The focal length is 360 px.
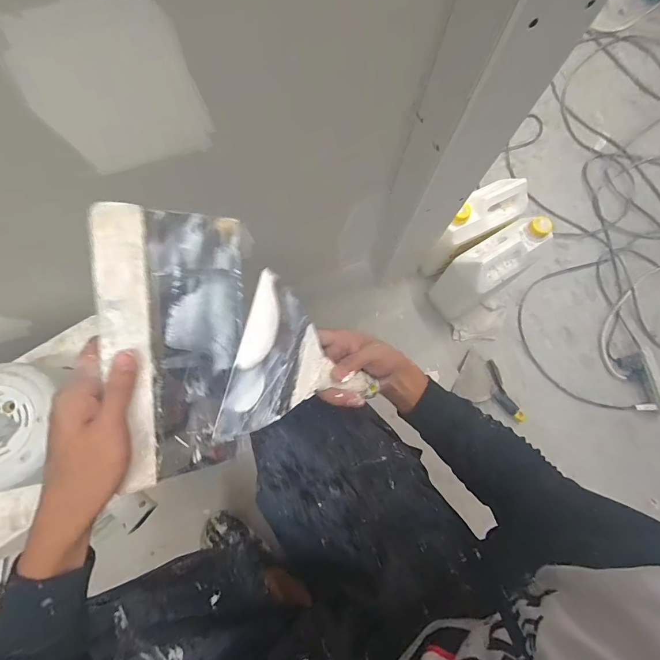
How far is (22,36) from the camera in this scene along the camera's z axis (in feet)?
0.80

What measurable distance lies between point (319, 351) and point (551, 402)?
769mm

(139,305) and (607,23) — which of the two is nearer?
(139,305)

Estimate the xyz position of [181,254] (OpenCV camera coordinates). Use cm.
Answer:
(-13.5, -6.8, 31.9)

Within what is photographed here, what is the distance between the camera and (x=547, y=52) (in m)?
0.33

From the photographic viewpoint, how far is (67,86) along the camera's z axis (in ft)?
0.94

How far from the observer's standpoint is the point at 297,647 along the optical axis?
40.6cm

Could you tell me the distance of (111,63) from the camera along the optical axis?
0.29 m

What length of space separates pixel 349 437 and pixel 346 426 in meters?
0.02

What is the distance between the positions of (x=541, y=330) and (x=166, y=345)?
35.63 inches

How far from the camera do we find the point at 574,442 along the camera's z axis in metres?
0.86

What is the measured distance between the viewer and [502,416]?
2.835 feet

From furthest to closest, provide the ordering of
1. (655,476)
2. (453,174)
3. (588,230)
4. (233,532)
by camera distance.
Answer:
(588,230)
(655,476)
(233,532)
(453,174)

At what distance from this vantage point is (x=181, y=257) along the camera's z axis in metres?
0.32

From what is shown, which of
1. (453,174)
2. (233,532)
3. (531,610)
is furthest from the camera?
(233,532)

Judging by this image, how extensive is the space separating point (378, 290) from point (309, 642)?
670 mm

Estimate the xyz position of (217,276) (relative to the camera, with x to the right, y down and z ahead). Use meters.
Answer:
(-0.109, -0.051, 0.340)

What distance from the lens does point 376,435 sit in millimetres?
514

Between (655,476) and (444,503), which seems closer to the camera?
(444,503)

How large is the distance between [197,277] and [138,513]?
368 mm

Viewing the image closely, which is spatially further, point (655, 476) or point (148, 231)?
point (655, 476)

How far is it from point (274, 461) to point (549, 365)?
2.417ft

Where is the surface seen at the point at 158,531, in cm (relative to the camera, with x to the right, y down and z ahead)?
(-37.1, 43.3, 76.8)
